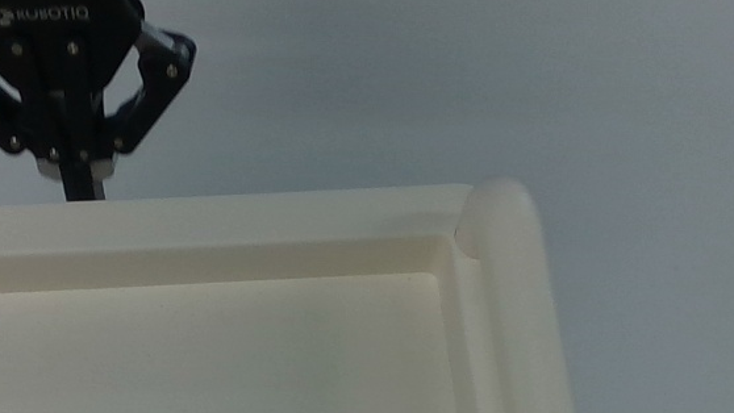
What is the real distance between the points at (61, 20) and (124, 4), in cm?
2.9
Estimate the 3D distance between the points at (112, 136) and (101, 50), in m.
0.044
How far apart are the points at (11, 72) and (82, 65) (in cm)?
3.4
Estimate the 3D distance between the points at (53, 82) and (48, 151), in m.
0.037
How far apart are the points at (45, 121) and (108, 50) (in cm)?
4.7
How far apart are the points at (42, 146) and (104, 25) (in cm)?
7.3
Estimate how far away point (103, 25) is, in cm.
51.6
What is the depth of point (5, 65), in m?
0.524
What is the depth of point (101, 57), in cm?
52.6
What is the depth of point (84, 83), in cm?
53.0
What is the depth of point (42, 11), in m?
0.487
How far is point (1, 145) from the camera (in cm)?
56.2
